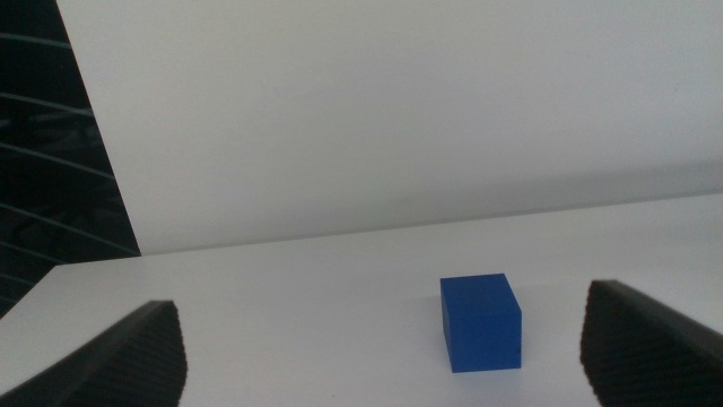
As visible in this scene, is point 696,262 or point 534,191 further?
point 534,191

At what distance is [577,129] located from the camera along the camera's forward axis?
604mm

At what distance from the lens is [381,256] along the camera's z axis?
0.54 meters

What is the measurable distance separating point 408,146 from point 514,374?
312 millimetres

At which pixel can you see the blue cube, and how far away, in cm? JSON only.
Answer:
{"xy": [481, 322], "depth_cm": 35.3}

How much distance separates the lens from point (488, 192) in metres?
0.63

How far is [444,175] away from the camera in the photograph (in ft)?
2.05

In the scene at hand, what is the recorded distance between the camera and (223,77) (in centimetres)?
56.8

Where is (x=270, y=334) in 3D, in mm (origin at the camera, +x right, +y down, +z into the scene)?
(-83, 110, 441)

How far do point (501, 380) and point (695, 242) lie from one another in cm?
27.4

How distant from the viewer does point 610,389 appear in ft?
0.35

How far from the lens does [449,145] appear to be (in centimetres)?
60.8

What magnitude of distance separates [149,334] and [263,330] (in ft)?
1.17

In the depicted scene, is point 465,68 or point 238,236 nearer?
point 465,68

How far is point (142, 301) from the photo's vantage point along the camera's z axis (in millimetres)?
514

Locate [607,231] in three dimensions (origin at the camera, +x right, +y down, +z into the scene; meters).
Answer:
(0.251, 0.026, 0.537)

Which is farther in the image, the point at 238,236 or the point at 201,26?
the point at 238,236

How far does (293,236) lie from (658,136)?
1.504 feet
